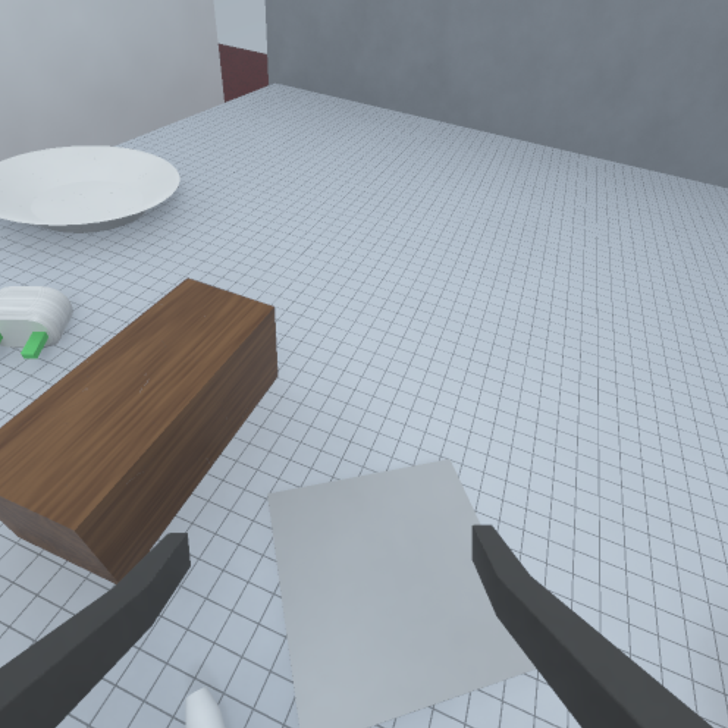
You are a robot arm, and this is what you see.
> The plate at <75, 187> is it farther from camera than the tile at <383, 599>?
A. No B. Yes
B
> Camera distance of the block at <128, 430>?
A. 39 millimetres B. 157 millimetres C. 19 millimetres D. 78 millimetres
B
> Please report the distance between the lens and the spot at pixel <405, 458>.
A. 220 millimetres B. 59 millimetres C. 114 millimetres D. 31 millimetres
A
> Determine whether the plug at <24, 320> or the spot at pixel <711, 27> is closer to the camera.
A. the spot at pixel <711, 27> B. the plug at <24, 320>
B
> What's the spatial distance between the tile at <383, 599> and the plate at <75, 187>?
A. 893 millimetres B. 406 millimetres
B
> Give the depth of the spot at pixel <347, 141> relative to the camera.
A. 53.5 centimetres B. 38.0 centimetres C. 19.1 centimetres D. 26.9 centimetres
A
